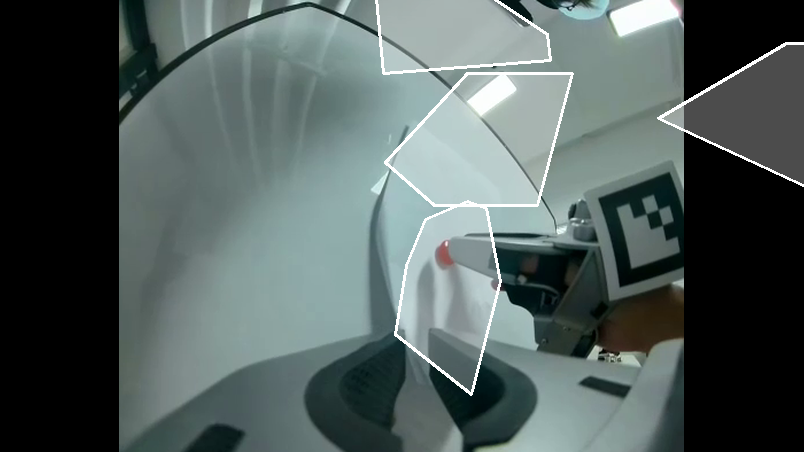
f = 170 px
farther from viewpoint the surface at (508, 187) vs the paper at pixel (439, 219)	the surface at (508, 187)
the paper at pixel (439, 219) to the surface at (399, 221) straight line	5.7 cm
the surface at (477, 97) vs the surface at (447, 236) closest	the surface at (447, 236)
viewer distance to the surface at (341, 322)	11.9 cm
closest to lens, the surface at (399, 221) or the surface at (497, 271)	the surface at (497, 271)
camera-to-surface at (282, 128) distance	13.5 cm
